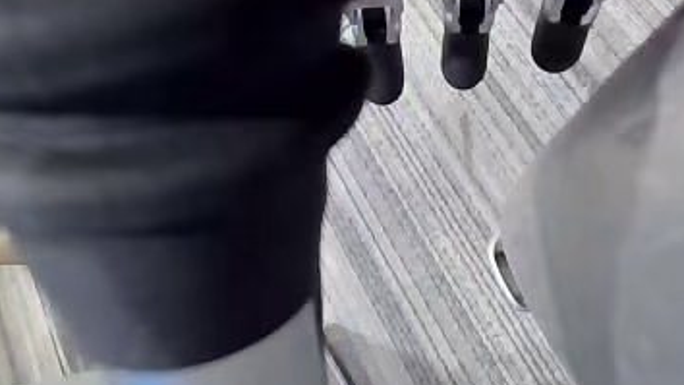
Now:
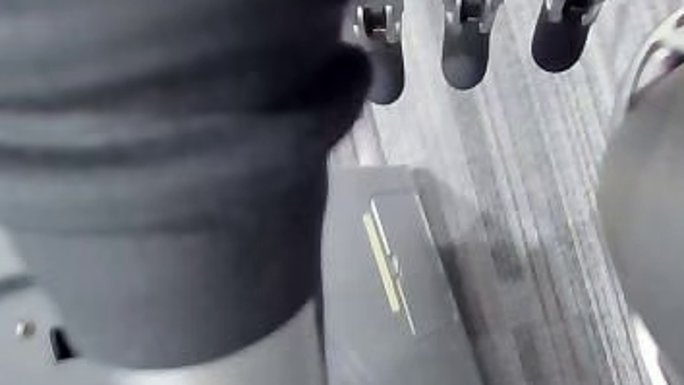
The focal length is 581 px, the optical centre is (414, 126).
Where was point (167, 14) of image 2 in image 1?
on the gripper
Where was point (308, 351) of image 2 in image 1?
on the gripper
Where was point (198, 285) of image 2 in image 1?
on the gripper
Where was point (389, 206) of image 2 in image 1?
hidden
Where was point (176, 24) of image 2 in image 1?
on the gripper
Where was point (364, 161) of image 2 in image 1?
hidden
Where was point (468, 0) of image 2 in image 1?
on the gripper
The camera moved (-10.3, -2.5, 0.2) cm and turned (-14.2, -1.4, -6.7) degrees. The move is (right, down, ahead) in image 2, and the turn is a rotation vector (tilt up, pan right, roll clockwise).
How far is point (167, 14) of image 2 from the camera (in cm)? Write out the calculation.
Match in image 1: it moves with the camera, so can't triangulate
Depth ≈ 4.6 cm
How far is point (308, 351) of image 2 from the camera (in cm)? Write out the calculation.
Match in image 1: it moves with the camera, so can't triangulate
Depth ≈ 6.9 cm
